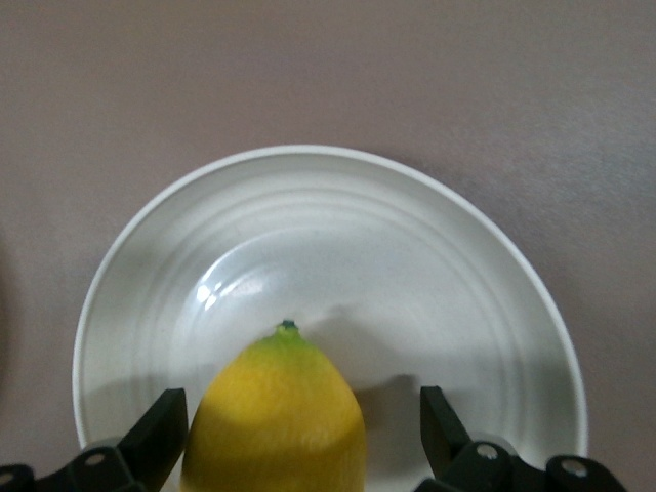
Input: The plate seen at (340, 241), relative to the gripper: left side or right side? Answer in a sentence.
Output: The plate lies to the gripper's right.
Input: Robot, how far up or down in your own frame do you need to shift to line up with the plate? Answer in a sentence.
Output: Looking through the wrist camera, the vertical separation between the gripper's forward line and the plate is 6.2 centimetres up.
Input: Euclidean distance, fingertips → the lemon? Answer in a sentence.
Output: The gap from the gripper tips to the lemon is around 4.9 centimetres.
